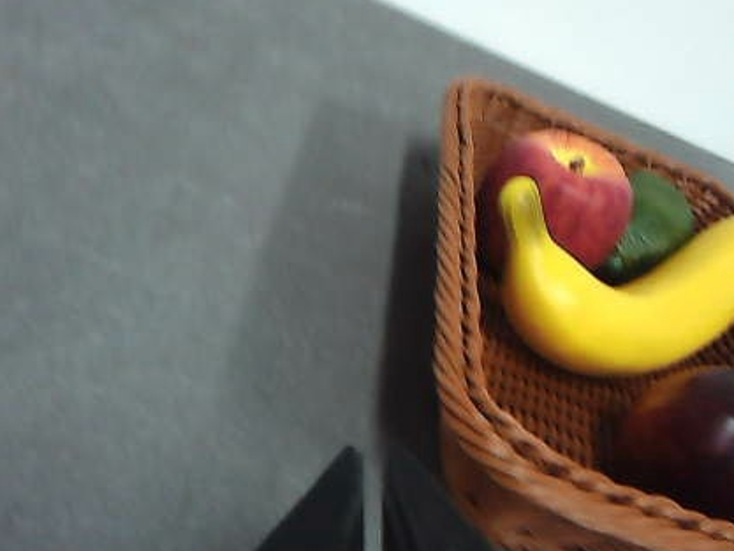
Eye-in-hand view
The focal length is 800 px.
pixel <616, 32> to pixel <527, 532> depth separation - 44.4 centimeters
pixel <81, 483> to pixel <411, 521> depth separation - 13.1 centimeters
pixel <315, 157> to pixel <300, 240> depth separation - 6.5 centimeters
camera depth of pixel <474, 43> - 70.8 centimeters
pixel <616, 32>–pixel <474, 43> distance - 12.3 centimeters
